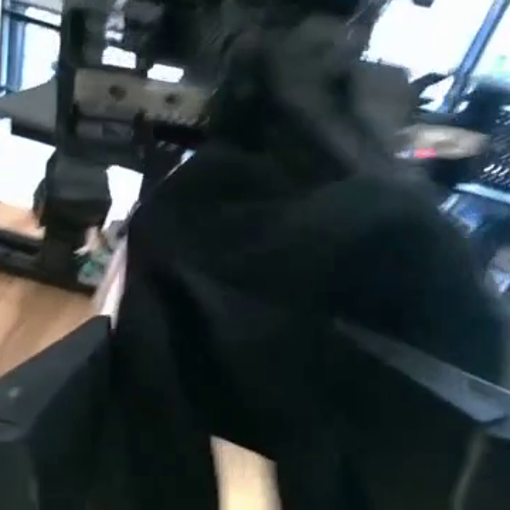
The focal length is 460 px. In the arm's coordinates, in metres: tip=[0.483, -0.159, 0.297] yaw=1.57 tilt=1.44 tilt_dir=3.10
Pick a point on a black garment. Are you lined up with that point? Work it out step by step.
Black garment: pixel (268, 255)
Where the gripper would land if it went straight down: (233, 333)
Offset right in the picture ≈ 0.004 m
Offset up in the picture ≈ 0.009 m
Picture right, in the arm's axes = (cos(yaw), sin(yaw)) = (cos(1.57), sin(1.57)) = (0.001, 1.000)
Picture up, in the arm's axes = (-sin(yaw), cos(yaw)) = (-1.000, 0.001)
Move = offset right × picture right + offset up × picture up = 0.004 × (0.001, 1.000) + 0.009 × (-1.000, 0.001) = (-0.009, 0.004) m
Target = tip + move = (0.483, -0.159) + (-0.009, 0.004) = (0.474, -0.155) m
Length of the move = √((-0.009)² + 0.004²) = 0.010 m
Lined up (within 0.02 m)? 0.010 < 0.02, so yes
